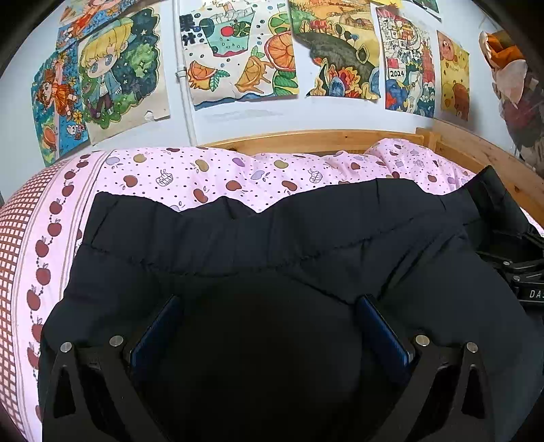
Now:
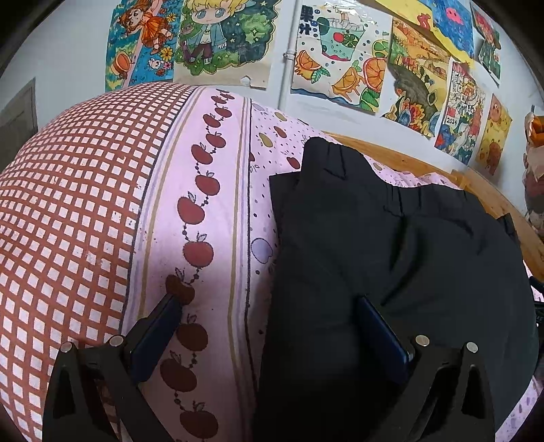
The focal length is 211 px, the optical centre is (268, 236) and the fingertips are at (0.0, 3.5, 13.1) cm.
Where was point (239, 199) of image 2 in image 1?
[63, 285]
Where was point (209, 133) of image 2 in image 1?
[51, 222]
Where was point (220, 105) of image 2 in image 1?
[68, 182]
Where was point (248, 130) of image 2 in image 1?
[84, 202]
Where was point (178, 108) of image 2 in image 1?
[35, 206]
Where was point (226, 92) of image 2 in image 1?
[86, 158]
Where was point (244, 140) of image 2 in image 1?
[76, 218]
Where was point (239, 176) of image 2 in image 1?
[66, 262]
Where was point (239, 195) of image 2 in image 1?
[63, 281]
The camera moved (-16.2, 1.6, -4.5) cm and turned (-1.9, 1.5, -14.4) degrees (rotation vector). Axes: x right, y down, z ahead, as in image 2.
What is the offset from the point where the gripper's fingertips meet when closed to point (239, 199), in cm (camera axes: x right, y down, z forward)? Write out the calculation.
Match in image 1: (63, 285)
Lens distortion: too large to triangulate
Depth by eye ≈ 14.7 cm
Right of the camera = (x − centre x) × depth ÷ focal length = (239 − 268) × 14.7 ÷ 211 = -2.0 cm
Down from the camera = (y − centre y) × depth ÷ focal length = (199 − 236) × 14.7 ÷ 211 = -2.6 cm
From the fingertips = (right, down, depth) − fingertips = (-2.0, -2.6, 14.7) − (0.0, 3.5, 13.1) = (-2.0, -6.1, 1.6) cm
Would the fingertips close on that exact spot? no
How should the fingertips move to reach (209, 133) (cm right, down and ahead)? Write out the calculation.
Match in image 1: (51, 222)
Lens distortion: too large to triangulate
Depth by eye ≈ 16.0 cm
Right of the camera ≈ -5.0 cm
Down from the camera ≈ -8.8 cm
From the fingertips = (right, down, depth) − fingertips = (-5.0, -8.8, 16.0) − (0.0, 3.5, 13.1) = (-5.0, -12.3, 2.9) cm
Would the fingertips close on that exact spot? no
